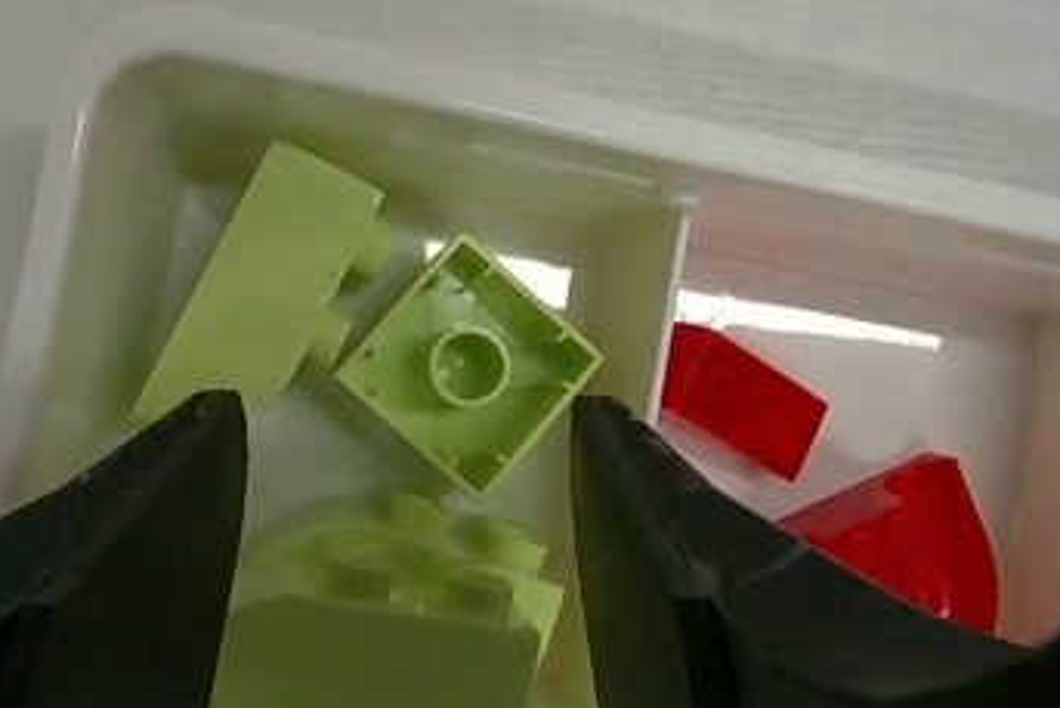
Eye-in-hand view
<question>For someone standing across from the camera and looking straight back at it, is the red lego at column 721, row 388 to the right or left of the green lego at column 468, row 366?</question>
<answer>left</answer>
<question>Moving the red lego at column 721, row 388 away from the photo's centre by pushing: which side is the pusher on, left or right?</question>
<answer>left</answer>
